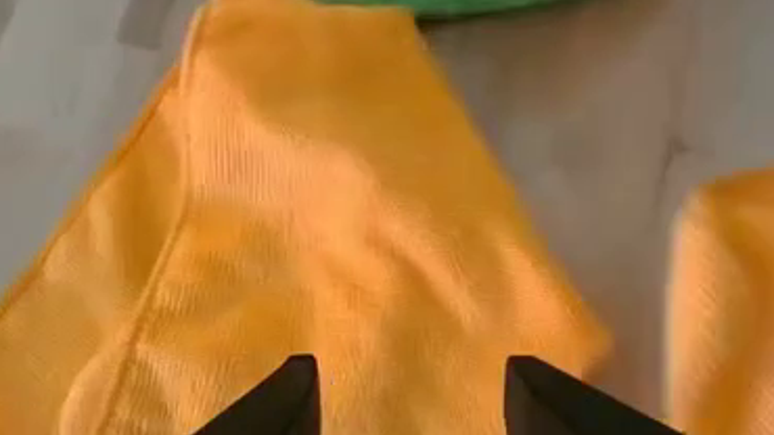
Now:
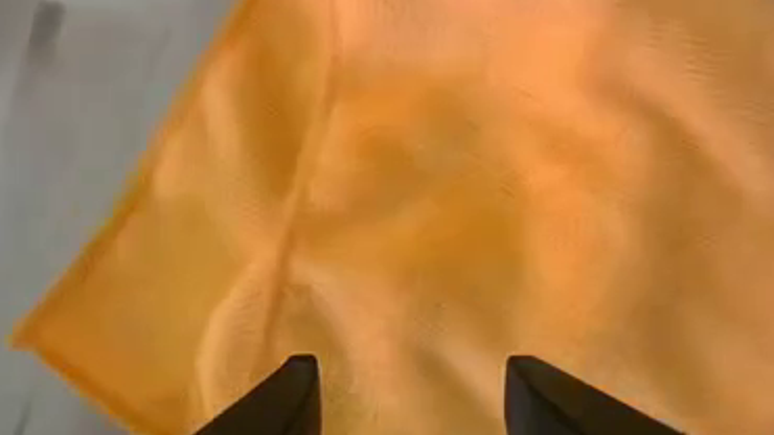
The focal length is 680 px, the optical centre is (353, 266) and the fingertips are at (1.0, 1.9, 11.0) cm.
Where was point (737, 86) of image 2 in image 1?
[462, 246]
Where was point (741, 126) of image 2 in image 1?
[462, 274]
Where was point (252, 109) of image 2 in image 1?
[124, 222]
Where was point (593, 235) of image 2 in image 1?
[355, 343]
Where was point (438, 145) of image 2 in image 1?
[253, 268]
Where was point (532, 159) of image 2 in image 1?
[318, 286]
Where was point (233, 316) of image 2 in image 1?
[90, 382]
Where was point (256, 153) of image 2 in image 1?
[123, 257]
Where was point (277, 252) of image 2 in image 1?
[128, 334]
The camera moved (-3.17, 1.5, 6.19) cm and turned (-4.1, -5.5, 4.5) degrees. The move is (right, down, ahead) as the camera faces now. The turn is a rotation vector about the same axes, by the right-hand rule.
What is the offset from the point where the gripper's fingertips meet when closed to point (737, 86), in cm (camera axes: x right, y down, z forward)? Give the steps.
Match in image 1: (462, 246)
Lens distortion: small
Corrected for the turn = (462, 246) rotated by (4.1, 5.5, -4.5) degrees = (527, 185)
Parallax in x = 527 - 737 = -210 px
Pixels from centre = 527 - 353 = 174 px
Depth = (focal length * move right - pixels from centre * move ahead) / parallax = (680 * (-3.17) - 174 * 6.19) / (-210) = (-2155.6 - 1077.06) / (-210) = -3232.66 / (-210) = 15.4 cm
Right of the camera = (x - centre x) * depth / focal length = (737 - 353) * 15.4 / 680 = 8.7 cm
Down from the camera = (y - centre y) * depth / focal length = (86 - 266) * 15.4 / 680 = -4.1 cm
From the fingertips = (right, down, depth) - fingertips = (8.7, -4.1, 15.4) - (1.0, 1.9, 11.0) = (7.7, -6.0, 4.4) cm
Is that point where the fingertips would close? no
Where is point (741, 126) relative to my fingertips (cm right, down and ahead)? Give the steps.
Match in image 1: (462, 274)
Lens distortion: small
Corrected for the turn = (462, 274) rotated by (4.1, 5.5, -4.5) degrees = (529, 214)
Parallax in x = 529 - 741 = -212 px
Pixels from centre = 529 - 353 = 176 px
Depth = (focal length * move right - pixels from centre * move ahead) / parallax = (680 * (-3.17) - 176 * 6.19) / (-212) = (-2155.6 - 1089.44) / (-212) = -3245.04 / (-212) = 15.3 cm
Right of the camera = (x - centre x) * depth / focal length = (741 - 353) * 15.3 / 680 = 8.7 cm
Down from the camera = (y - centre y) * depth / focal length = (126 - 266) * 15.3 / 680 = -3.1 cm
From the fingertips = (right, down, depth) - fingertips = (8.7, -3.1, 15.3) - (1.0, 1.9, 11.0) = (7.7, -5.0, 4.3) cm
Is that point where the fingertips would close? no
